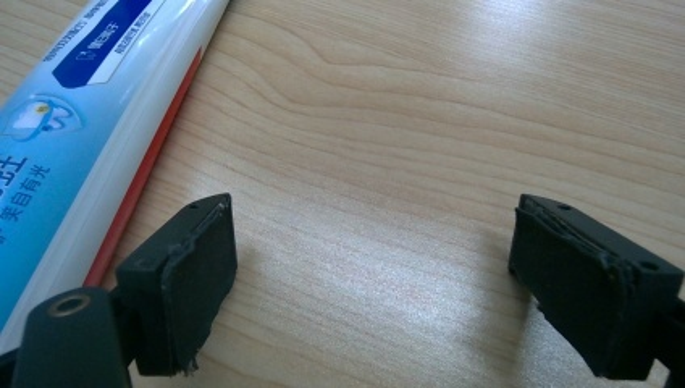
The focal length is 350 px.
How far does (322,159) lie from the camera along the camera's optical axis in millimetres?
122

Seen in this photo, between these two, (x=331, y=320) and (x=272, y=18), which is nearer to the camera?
(x=331, y=320)

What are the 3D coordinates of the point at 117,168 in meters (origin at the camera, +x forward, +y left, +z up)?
(0.096, 0.062, 0.007)

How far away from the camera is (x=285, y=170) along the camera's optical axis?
0.120 m

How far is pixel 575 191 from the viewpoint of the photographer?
115 mm

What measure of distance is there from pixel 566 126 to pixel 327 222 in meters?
0.095

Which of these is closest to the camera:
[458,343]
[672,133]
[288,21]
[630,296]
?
[630,296]

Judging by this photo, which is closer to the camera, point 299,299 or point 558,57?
point 299,299

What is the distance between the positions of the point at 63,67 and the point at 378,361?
0.120 metres

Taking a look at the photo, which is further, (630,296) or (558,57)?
(558,57)

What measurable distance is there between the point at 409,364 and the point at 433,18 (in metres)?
0.142

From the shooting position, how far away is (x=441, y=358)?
9.2cm

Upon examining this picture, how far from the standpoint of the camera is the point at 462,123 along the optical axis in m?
0.129

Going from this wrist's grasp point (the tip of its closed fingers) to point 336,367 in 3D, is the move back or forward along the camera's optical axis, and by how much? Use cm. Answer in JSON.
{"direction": "back", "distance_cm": 2.1}

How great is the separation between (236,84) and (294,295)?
3.41 inches

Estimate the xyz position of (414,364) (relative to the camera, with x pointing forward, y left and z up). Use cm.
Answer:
(9.2, -1.9, -4.5)

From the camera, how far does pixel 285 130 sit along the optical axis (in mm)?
128

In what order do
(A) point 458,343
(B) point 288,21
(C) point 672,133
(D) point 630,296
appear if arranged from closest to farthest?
(D) point 630,296 → (A) point 458,343 → (C) point 672,133 → (B) point 288,21

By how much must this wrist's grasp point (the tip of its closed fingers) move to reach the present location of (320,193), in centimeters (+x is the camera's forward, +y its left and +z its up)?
(0.3, 1.6, 0.7)

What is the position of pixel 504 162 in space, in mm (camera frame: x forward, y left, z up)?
(121, -56, 11)

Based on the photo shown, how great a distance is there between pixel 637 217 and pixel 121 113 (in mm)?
160

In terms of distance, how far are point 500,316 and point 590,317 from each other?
35 mm

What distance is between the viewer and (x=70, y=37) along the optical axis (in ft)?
0.355

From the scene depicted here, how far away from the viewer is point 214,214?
3.14 inches

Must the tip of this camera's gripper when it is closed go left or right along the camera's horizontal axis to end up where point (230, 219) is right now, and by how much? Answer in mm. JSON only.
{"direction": "left", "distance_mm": 36}

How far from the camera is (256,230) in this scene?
11.0cm

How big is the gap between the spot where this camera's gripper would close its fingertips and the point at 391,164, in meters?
0.020
